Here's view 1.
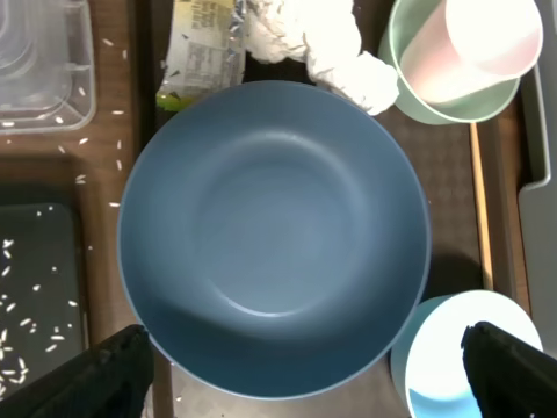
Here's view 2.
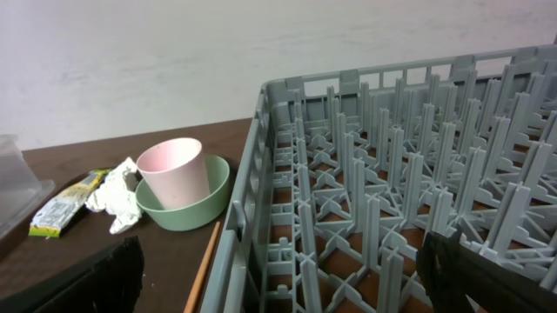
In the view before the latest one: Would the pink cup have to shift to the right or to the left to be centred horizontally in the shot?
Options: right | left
left
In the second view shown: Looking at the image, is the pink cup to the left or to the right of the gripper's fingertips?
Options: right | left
left
